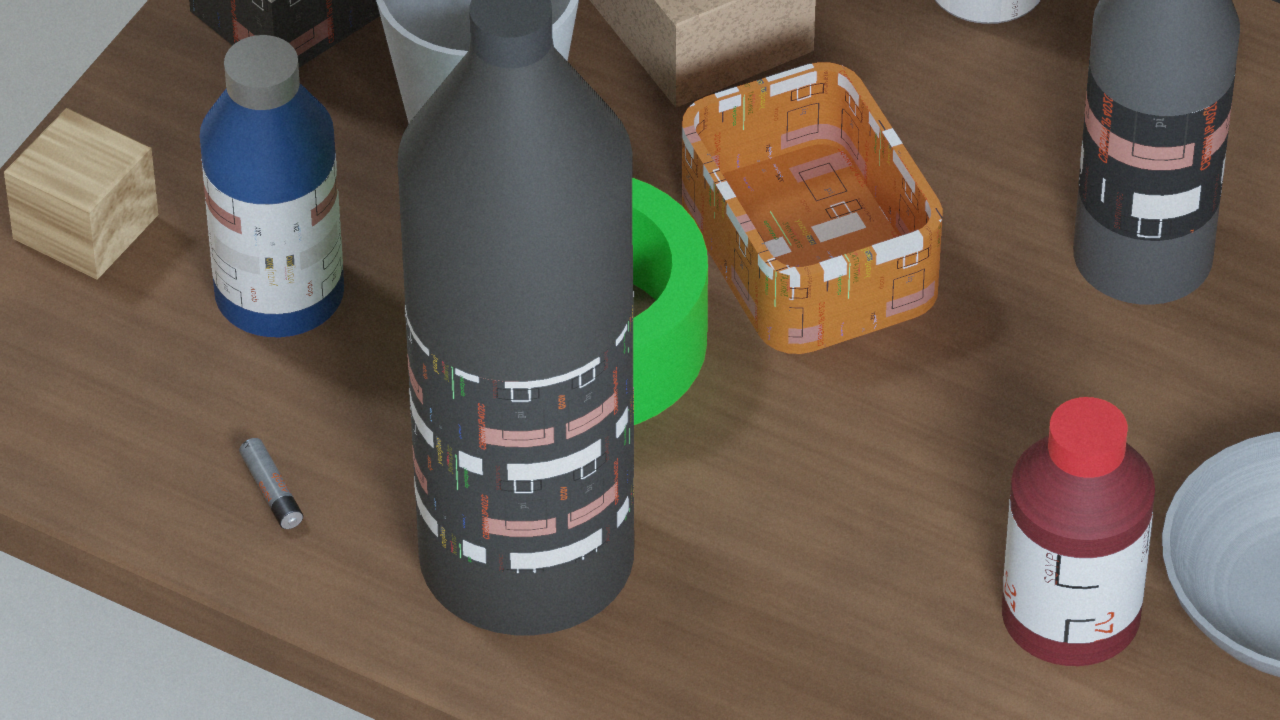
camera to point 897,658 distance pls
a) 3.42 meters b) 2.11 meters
b) 2.11 meters
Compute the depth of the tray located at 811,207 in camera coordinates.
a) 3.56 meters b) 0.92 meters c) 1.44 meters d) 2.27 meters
d) 2.27 meters
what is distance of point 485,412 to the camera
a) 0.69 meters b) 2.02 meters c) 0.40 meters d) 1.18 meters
b) 2.02 meters
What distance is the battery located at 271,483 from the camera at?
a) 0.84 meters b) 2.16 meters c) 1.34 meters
b) 2.16 meters
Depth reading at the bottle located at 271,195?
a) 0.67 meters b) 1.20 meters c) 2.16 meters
c) 2.16 meters
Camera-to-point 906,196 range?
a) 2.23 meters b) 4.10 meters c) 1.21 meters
a) 2.23 meters
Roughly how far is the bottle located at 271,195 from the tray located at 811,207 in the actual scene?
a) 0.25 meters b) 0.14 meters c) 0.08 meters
a) 0.25 meters
